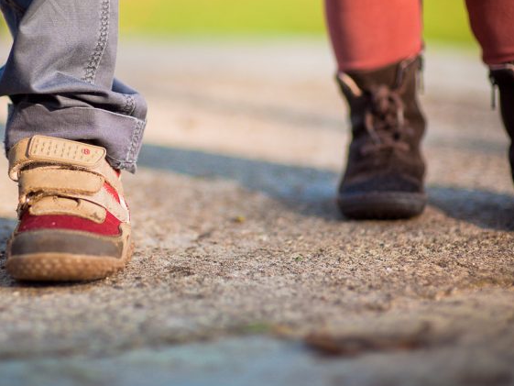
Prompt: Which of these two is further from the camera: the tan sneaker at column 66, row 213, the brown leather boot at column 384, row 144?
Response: The brown leather boot is further away.

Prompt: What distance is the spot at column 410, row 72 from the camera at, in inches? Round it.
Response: About 49in from the camera.

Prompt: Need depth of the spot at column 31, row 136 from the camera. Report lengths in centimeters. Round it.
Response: 106cm or so.

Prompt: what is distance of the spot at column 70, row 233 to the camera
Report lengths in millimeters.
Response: I'd estimate 1018mm.

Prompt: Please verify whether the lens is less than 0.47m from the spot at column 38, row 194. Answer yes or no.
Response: No

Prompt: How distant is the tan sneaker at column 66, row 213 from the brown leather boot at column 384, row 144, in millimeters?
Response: That's roughly 325mm.

